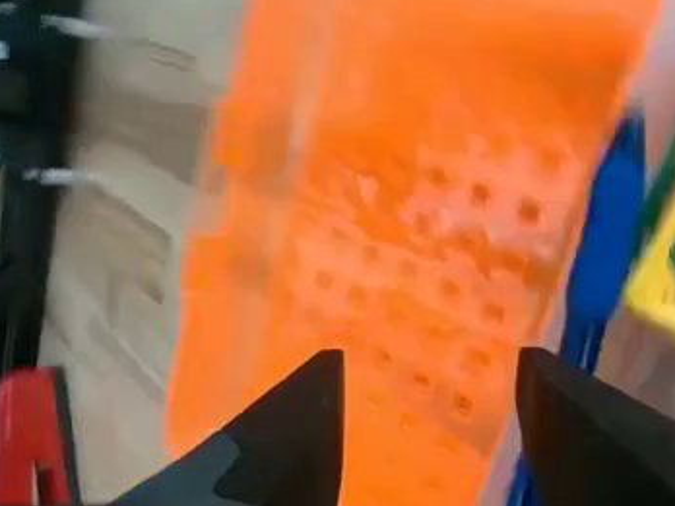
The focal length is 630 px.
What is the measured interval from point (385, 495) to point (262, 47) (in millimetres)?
200

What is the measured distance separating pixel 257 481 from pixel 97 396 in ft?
1.318

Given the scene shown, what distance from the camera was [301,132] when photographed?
269 mm

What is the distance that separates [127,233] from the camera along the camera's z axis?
0.395 meters

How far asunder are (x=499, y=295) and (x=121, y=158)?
28.6cm

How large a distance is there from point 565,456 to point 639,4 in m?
0.135

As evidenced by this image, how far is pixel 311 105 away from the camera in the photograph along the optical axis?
0.264 m

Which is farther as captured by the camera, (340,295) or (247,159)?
(247,159)

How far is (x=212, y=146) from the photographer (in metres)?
0.321

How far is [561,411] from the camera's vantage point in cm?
8.3

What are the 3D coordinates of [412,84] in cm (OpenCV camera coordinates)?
(2.7, -6.0, 22.3)

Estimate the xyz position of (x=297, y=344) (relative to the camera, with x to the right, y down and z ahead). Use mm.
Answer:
(-16, 39, 269)

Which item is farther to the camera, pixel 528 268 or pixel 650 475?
pixel 528 268

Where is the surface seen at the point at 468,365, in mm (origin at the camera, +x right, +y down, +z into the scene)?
(43, 37, 203)

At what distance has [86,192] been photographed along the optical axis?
441 millimetres

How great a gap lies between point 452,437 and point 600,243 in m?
0.084

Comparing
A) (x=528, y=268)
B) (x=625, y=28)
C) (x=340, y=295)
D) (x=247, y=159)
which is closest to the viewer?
(x=625, y=28)

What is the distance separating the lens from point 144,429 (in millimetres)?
376

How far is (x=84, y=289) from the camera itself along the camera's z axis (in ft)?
1.455

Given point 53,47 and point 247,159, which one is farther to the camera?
point 53,47

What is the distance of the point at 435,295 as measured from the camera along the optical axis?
0.700ft

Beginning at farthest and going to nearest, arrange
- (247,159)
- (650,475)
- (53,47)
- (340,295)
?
1. (53,47)
2. (247,159)
3. (340,295)
4. (650,475)

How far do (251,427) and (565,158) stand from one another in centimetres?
13.8
